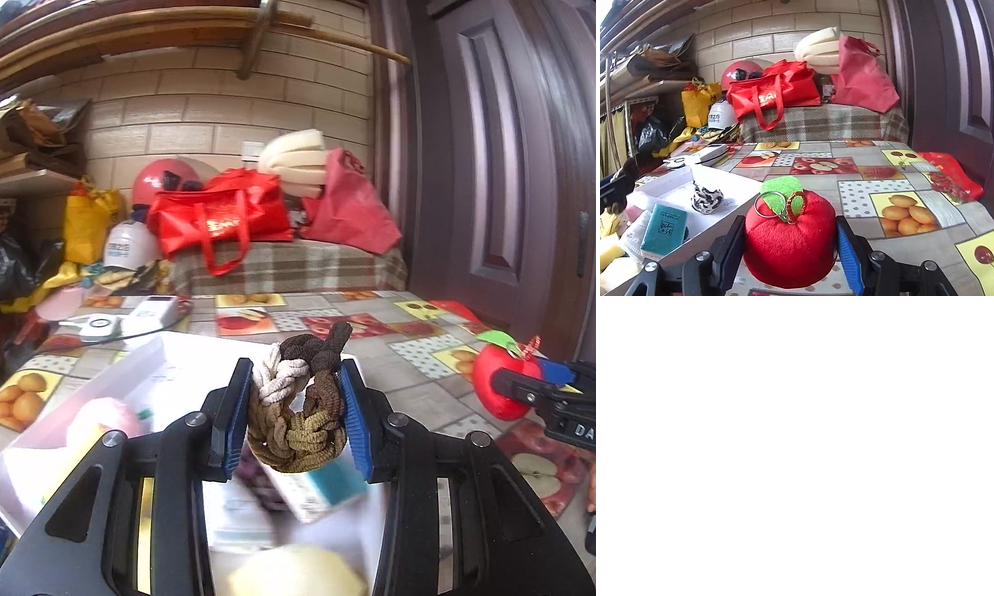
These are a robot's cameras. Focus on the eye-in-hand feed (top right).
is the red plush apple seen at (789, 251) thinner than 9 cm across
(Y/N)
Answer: Y
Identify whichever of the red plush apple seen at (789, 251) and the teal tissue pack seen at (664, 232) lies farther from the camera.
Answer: teal tissue pack
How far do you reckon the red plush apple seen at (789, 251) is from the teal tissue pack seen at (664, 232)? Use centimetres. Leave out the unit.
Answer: 17.7
